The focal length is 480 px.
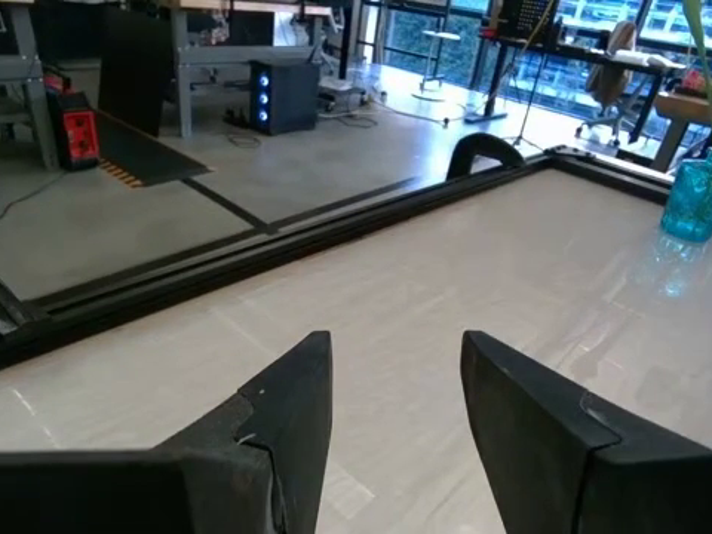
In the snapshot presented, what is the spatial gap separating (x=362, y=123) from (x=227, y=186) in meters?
1.800

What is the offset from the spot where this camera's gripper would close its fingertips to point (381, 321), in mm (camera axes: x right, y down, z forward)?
(9, 19, 237)

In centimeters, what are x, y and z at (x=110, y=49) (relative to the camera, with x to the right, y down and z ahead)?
(-175.0, -154.8, 339.6)

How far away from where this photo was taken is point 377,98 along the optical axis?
485.7 cm

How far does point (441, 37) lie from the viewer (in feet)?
17.304

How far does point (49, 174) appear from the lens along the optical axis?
2.491m

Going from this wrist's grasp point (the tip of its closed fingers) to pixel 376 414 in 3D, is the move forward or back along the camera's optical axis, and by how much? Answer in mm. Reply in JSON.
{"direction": "forward", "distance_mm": 159}

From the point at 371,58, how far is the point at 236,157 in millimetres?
3576

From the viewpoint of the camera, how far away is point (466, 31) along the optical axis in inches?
202.69

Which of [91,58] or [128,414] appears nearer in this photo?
[128,414]

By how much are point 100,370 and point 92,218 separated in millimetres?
2148

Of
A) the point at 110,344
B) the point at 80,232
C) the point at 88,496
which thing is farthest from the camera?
the point at 80,232

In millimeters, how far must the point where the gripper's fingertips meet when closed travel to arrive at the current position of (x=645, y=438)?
56

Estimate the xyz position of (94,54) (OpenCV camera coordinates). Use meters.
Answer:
(-2.538, -2.062, 4.615)

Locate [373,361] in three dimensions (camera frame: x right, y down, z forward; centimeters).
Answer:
(1.1, 6.0, 30.8)

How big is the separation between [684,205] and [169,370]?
567 mm

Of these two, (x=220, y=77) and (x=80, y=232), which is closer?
(x=80, y=232)

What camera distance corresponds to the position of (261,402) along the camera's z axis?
0.071 metres

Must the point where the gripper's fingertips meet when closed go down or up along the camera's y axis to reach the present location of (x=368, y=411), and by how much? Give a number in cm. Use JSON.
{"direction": "down", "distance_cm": 6.1}

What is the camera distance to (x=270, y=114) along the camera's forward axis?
3.452 metres

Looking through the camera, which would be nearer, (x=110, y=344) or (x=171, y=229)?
(x=110, y=344)

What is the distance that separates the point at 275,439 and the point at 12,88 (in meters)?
3.148

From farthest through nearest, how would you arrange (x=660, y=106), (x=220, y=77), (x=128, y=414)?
(x=220, y=77) > (x=660, y=106) > (x=128, y=414)

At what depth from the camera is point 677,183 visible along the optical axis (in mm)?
548

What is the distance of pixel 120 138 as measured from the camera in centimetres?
307.4

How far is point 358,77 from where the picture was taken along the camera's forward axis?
5288mm

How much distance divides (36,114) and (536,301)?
278.0 cm
